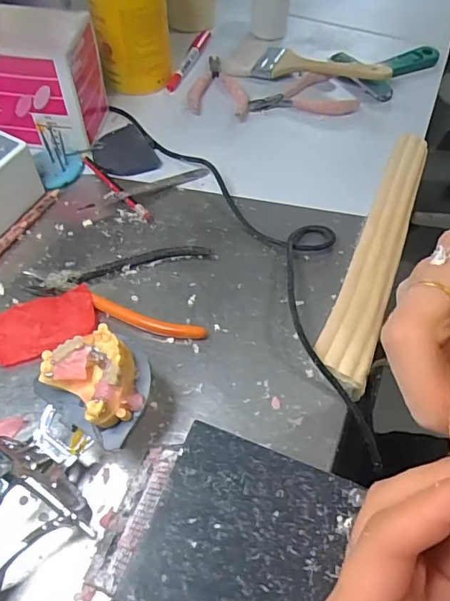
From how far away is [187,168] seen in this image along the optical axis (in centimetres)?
48.4

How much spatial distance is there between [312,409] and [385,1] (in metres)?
0.70

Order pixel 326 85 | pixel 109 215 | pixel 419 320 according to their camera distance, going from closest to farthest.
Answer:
pixel 419 320 → pixel 109 215 → pixel 326 85

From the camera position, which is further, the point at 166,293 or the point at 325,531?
the point at 166,293

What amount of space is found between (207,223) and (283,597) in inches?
12.08

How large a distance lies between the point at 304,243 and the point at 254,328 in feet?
0.31

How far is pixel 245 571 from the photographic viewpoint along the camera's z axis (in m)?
0.21

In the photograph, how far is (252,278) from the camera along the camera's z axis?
1.315ft

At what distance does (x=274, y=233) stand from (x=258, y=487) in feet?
0.82

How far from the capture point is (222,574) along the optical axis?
20.5 cm

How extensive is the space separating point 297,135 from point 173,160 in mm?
148

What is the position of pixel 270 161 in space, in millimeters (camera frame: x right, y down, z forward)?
(54, -166, 558)

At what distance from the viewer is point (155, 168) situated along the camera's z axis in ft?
1.57

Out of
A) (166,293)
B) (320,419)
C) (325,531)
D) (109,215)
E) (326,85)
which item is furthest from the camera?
(326,85)

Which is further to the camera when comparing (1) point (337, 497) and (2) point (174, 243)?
(2) point (174, 243)

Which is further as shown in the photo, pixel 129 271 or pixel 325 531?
pixel 129 271

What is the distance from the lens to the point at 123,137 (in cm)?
49.1

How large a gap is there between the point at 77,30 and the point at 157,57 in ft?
0.43

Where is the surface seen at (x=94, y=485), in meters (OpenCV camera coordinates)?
(-0.083, 0.116, 0.307)

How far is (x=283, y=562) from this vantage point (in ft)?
0.68

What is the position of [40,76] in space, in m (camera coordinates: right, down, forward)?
(-0.165, -0.201, 0.420)

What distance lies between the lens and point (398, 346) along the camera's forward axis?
153mm

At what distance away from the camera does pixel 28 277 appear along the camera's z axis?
392 millimetres
